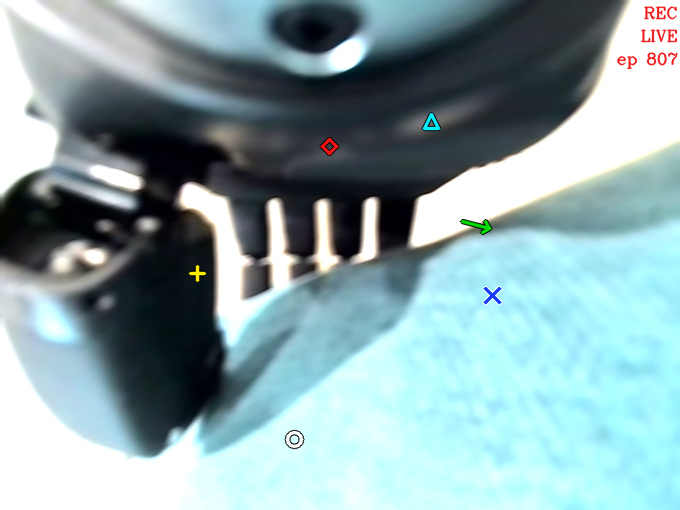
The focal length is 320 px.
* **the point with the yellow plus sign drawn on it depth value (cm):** 7
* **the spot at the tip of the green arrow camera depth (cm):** 7
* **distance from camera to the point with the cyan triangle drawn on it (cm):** 5
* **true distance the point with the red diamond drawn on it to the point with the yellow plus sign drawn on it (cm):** 4
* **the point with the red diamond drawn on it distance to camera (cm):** 6
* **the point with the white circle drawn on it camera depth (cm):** 8
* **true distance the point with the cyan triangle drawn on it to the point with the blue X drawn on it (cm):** 3
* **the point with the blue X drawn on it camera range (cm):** 6
